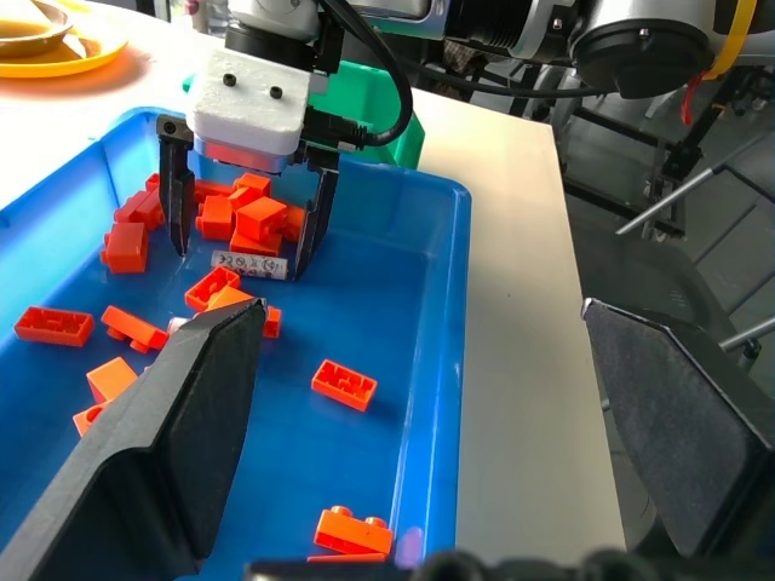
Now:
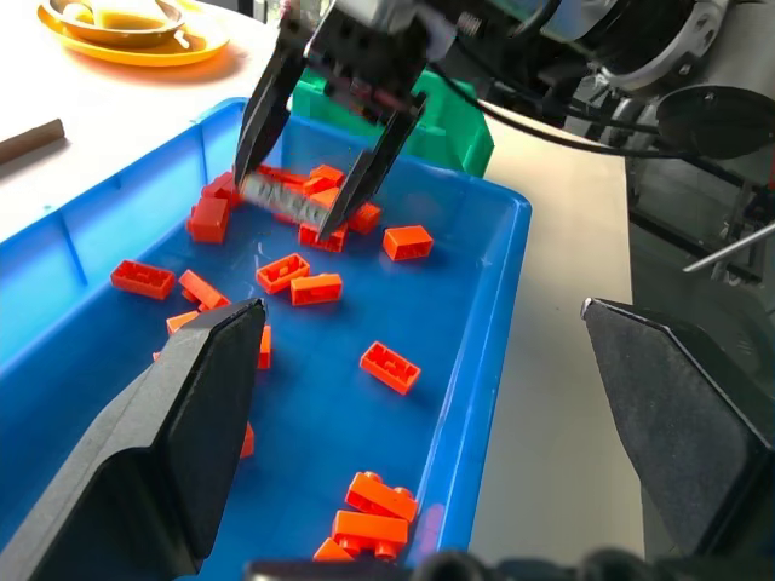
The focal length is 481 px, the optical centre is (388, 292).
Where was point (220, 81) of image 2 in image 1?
[122, 89]
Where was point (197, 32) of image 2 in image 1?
[90, 34]
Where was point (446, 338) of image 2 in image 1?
[399, 343]
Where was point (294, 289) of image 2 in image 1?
hidden
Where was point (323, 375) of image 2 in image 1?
[274, 405]
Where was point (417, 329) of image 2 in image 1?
[368, 339]
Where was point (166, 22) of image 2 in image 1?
[50, 26]
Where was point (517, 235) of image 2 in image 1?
[459, 227]
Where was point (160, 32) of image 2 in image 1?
[45, 37]
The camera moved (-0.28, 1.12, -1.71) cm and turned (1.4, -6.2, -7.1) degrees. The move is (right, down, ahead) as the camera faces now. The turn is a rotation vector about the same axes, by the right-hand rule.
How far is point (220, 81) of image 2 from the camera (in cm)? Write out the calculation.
Match in image 1: (122, 89)
Lens distortion: small
Without the rotation = (122, 89) rotated by (-1.4, 6.2, 7.1) degrees = (213, 86)
Shift in x = 213 − 220 = -7 px, too small to triangulate
Estimated depth ≈ 50.9 cm
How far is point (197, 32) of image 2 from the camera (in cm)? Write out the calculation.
Match in image 1: (90, 34)
Lens distortion: small
Without the rotation = (90, 34) rotated by (-1.4, 6.2, 7.1) degrees = (191, 33)
Shift in x = 191 − 197 = -6 px, too small to triangulate
Estimated depth ≈ 56.2 cm
